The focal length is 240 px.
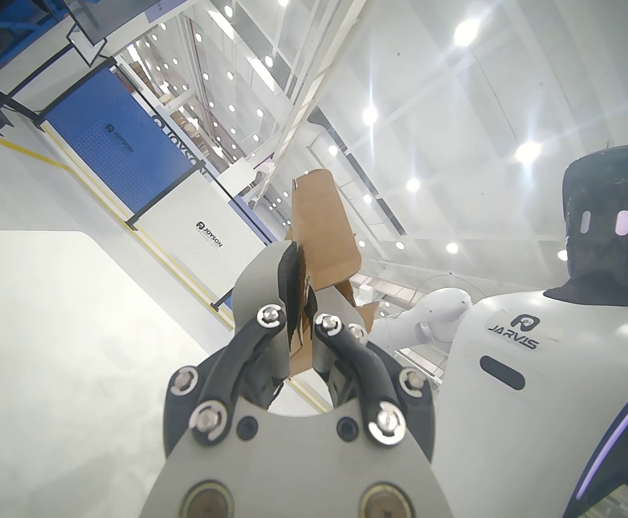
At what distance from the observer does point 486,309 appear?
1.298 ft

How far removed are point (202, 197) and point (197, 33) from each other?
4977mm

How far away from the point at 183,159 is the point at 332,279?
319.3cm

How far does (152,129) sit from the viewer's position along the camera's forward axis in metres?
2.588

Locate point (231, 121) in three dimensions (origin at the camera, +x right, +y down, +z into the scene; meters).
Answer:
(-2.031, -4.204, 6.827)

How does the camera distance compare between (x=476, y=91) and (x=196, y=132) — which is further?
(x=196, y=132)

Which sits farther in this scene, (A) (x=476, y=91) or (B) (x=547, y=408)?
(A) (x=476, y=91)

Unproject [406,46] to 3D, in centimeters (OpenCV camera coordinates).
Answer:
(137.2, -280.0, 284.2)

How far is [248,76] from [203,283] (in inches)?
187.67

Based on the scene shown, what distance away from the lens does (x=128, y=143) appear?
2552 millimetres

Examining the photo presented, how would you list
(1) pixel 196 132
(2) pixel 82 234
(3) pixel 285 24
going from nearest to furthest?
(2) pixel 82 234
(3) pixel 285 24
(1) pixel 196 132

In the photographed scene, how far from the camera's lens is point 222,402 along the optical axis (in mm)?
62

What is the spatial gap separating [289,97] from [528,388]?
5858 millimetres

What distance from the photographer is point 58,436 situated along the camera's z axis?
222 mm

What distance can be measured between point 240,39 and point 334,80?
2227mm

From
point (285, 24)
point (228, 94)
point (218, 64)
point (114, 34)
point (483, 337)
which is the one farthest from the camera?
point (228, 94)

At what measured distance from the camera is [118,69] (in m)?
2.572

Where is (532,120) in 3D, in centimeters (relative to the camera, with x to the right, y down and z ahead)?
(270.1, -165.4, 248.4)

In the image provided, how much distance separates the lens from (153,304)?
0.619 metres

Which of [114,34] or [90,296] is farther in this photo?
[114,34]

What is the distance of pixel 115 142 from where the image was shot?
8.275 ft

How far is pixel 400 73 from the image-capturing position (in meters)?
3.170

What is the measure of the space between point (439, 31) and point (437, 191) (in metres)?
2.377
